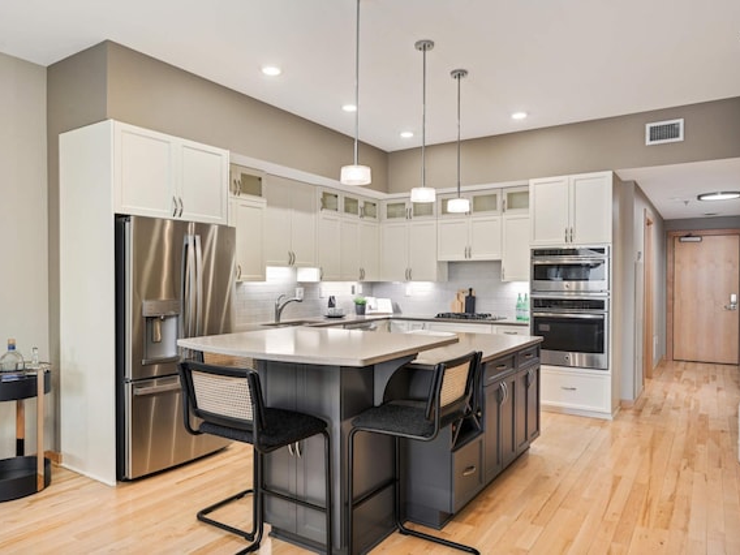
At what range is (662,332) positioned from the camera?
872cm

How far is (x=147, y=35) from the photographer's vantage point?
3435 millimetres

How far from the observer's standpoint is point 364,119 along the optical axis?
5.23 metres

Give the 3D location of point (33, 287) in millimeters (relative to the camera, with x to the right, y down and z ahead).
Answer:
(-2404, 70, 3822)

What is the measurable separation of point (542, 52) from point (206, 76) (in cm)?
248

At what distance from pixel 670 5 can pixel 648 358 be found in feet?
17.7

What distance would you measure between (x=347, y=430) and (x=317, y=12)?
2356mm

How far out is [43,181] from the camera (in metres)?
3.88

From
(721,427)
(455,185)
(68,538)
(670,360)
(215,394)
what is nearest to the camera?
(215,394)

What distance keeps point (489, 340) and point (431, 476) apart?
44.7 inches

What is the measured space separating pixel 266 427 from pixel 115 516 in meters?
1.37

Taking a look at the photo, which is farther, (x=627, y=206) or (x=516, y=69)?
(x=627, y=206)

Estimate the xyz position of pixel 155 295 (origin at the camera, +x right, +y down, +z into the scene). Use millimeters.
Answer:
(-1431, 118, 3574)

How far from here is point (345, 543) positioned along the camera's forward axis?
8.16 feet

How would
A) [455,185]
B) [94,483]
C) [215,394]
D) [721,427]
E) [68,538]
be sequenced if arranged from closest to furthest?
[215,394] < [68,538] < [94,483] < [721,427] < [455,185]

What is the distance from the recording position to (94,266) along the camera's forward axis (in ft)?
11.6

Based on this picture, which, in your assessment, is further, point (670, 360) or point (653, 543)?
point (670, 360)

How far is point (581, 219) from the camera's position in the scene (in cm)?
517

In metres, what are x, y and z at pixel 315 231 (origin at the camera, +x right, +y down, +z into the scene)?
(-0.58, -0.49, 5.71)

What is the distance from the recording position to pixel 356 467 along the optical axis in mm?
2582

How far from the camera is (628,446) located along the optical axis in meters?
4.30

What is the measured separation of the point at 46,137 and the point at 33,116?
0.16 meters

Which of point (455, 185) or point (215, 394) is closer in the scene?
point (215, 394)
